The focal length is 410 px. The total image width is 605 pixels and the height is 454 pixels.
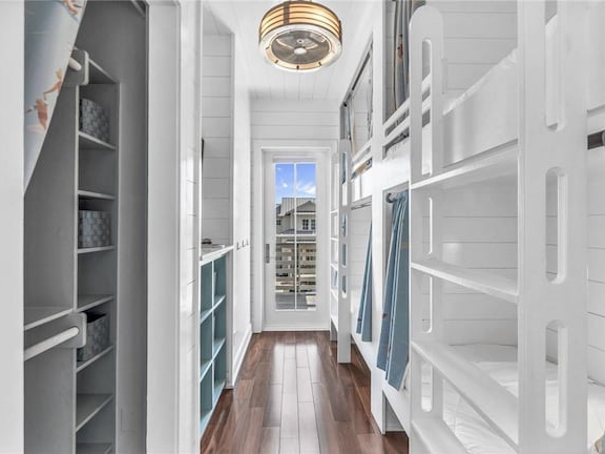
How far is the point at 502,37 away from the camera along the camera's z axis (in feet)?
6.84

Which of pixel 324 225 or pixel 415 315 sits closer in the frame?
pixel 415 315

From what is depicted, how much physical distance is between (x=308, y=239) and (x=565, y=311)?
399 centimetres

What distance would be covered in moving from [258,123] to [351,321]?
2.33 metres

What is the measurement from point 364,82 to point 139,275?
2.63 m

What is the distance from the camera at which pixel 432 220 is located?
1482 mm

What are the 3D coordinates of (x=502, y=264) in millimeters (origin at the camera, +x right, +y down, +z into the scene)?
(1011, 189, 2102)

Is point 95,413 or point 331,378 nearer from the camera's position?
point 95,413

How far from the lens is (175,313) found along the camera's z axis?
5.38 feet

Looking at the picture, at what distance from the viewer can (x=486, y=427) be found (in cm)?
139

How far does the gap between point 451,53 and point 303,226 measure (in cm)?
287

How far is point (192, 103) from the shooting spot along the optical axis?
6.11ft

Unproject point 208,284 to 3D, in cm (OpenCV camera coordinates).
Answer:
(-57, 35, 251)

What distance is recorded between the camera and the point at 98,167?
173cm

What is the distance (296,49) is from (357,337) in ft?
6.87

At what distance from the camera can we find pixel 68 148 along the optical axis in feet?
4.69

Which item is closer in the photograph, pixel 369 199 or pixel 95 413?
pixel 95 413

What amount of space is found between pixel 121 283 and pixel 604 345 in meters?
2.10

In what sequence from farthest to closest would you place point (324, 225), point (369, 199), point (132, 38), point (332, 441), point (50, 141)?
point (324, 225)
point (369, 199)
point (332, 441)
point (132, 38)
point (50, 141)

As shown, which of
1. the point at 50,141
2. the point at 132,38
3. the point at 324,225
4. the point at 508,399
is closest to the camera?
the point at 508,399

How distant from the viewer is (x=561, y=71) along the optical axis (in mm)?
785

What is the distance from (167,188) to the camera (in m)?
1.63

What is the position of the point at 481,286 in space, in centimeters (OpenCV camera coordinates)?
(40, 13, 93)
